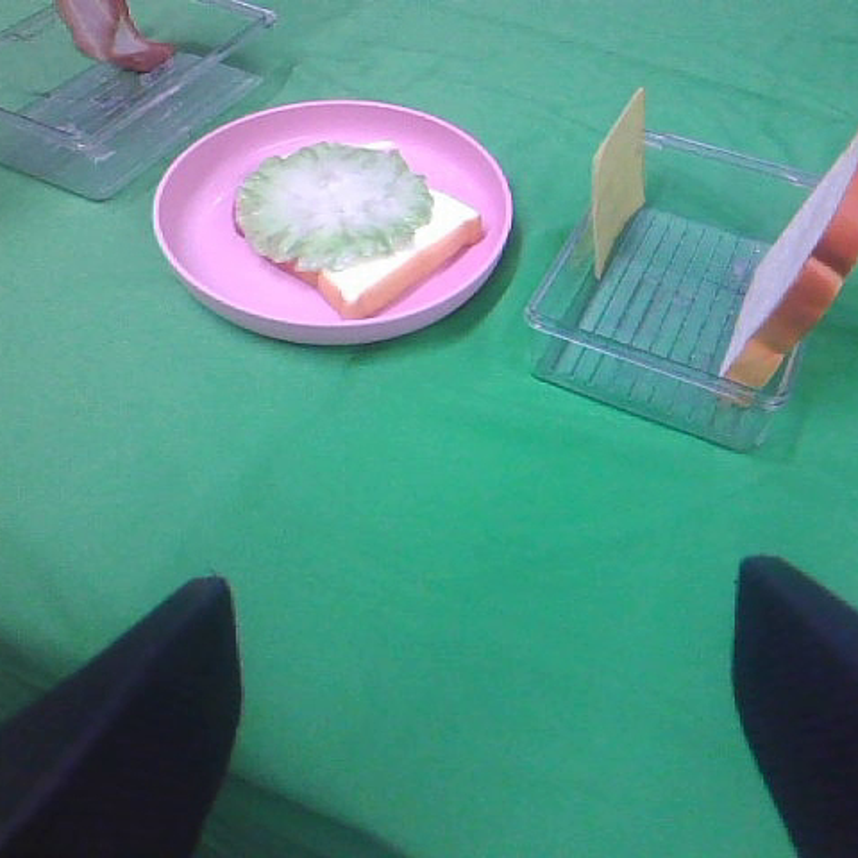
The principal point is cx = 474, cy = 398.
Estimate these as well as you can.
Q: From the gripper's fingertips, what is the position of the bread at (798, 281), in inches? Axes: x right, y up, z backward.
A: (5.7, 3.3, -11.2)
